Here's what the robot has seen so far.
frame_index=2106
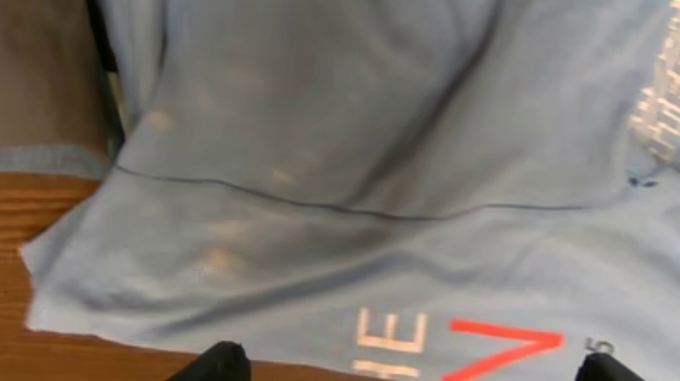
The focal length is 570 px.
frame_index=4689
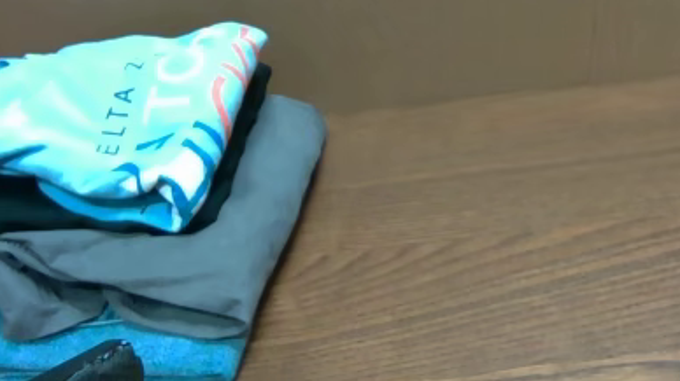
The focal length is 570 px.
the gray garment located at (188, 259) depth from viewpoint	33.4 centimeters
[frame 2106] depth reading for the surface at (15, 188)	28.8 centimeters
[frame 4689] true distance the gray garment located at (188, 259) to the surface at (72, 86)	17.6 centimeters
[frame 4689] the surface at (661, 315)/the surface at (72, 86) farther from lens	the surface at (72, 86)
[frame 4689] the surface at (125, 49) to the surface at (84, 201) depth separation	10.3 centimeters
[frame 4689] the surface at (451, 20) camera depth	56.1 centimeters
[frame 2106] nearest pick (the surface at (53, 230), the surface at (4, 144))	the surface at (4, 144)
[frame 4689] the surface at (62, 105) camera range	40.6 centimeters
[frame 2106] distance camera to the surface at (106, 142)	24.5 centimeters
